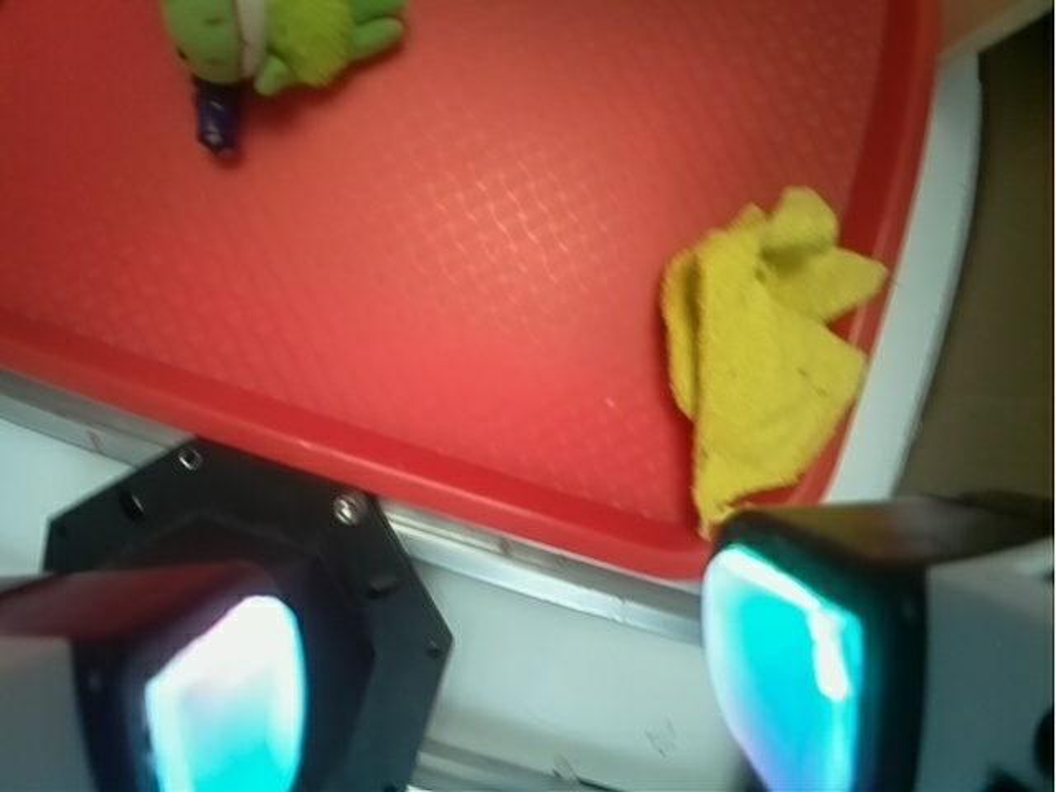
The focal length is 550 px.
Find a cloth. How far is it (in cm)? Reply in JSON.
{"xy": [759, 357], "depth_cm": 20.3}
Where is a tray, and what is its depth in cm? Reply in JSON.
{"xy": [495, 248], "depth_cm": 21.4}
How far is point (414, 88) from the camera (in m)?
0.208
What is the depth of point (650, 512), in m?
0.223
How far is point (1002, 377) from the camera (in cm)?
19.5
